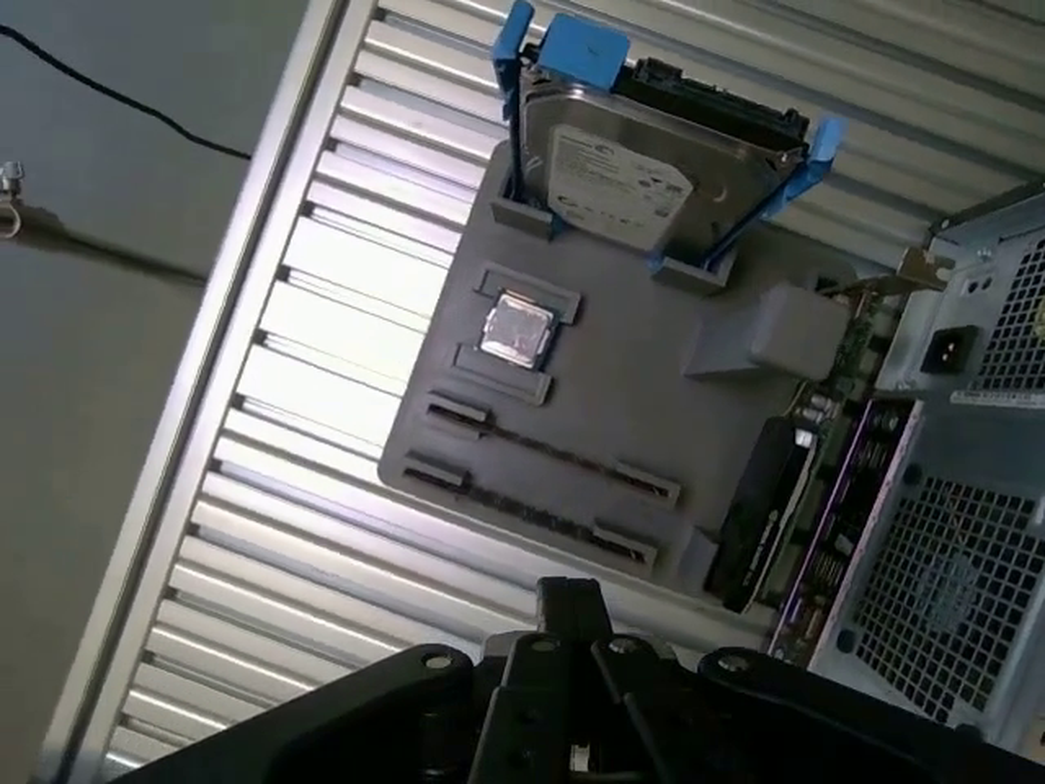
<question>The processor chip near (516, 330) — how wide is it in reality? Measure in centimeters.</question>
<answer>3.5 centimeters</answer>
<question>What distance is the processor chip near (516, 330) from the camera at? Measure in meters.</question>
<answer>0.348 meters</answer>
